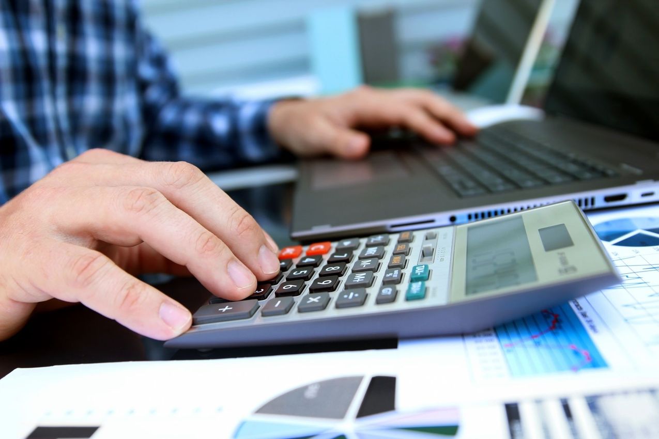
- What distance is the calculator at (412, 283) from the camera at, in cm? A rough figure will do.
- 29 centimeters
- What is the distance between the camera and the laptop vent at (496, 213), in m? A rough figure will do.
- 0.35 meters
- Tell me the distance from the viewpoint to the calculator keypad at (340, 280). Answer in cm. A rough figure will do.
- 31 centimeters
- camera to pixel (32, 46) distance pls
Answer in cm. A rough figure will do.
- 52 centimeters
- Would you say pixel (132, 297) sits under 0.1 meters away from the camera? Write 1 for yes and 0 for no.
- 0
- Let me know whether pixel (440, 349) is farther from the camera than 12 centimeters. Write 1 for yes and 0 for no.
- 1
